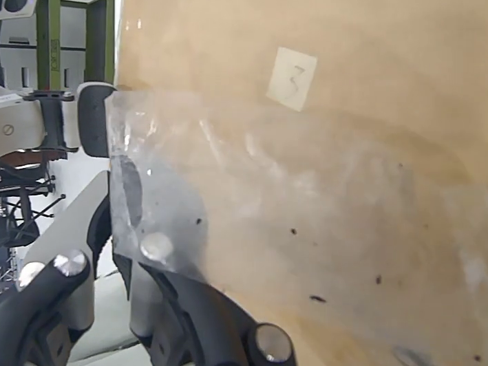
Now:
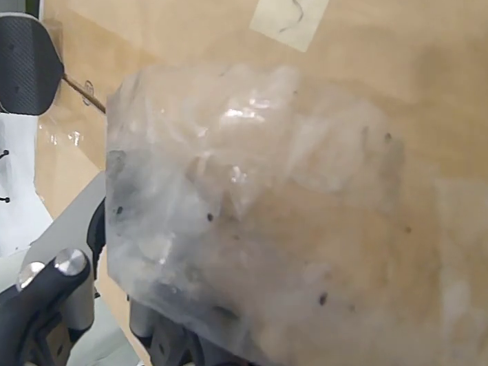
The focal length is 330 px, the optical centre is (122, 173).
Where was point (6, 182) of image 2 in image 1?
hidden
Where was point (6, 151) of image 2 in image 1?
[63, 195]
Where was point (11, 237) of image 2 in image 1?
hidden
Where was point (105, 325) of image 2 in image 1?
hidden
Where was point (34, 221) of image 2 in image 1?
hidden
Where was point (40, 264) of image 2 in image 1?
on the gripper
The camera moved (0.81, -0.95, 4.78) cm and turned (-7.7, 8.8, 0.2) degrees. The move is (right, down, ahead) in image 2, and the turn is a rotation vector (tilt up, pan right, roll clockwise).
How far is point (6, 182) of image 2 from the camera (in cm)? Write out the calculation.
Same point in image 1: hidden, so can't triangulate
Estimated depth ~ 332.4 cm
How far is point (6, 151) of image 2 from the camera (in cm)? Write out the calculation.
Same point in image 1: (63, 195)
Lens distortion: small
With the camera's turn undone = (63, 195) rotated by (7.7, -8.8, -0.2) degrees = (9, 151)
Disparity in x = 9 - 6 = 3 px, too small to triangulate
Estimated depth ~ 313.9 cm
